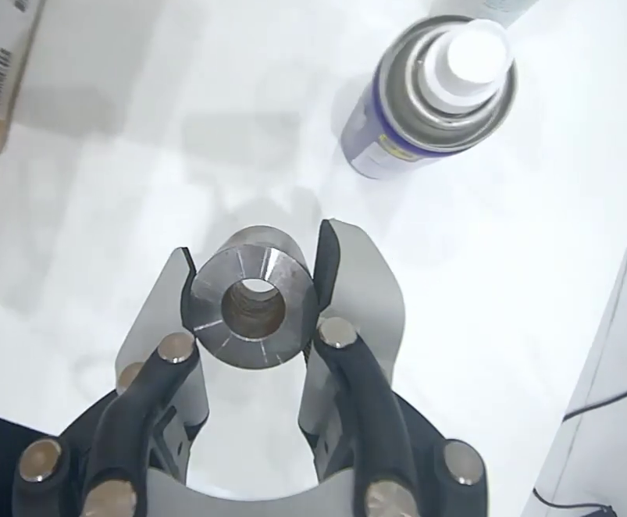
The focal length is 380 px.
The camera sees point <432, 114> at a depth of eleven centimetres.
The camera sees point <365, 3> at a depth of twenty centimetres.
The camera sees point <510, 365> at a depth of twenty-three centimetres.
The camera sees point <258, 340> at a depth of eleven centimetres.
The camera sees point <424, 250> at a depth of twenty-two centimetres.
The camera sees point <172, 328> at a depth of ten centimetres.
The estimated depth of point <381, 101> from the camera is twelve centimetres.
